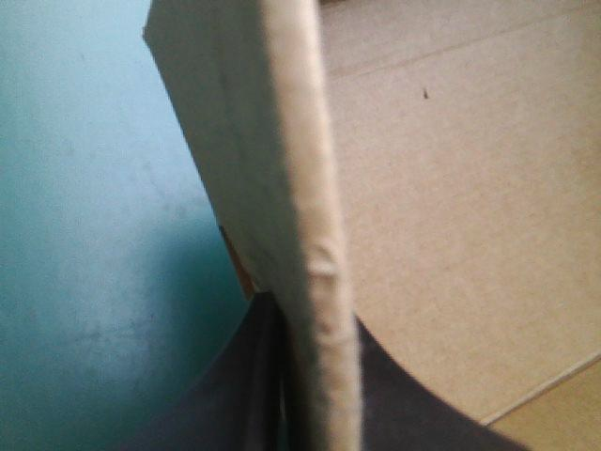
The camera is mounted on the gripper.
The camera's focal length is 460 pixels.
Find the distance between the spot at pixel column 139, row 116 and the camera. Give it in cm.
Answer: The depth is 25 cm.
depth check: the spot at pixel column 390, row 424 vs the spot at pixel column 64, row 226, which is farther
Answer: I think the spot at pixel column 64, row 226.
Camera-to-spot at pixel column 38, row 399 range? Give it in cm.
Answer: Roughly 19 cm.
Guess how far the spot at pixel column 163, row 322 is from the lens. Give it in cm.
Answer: 21 cm or so.
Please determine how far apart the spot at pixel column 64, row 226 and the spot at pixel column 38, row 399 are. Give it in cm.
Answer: Straight line: 7 cm.
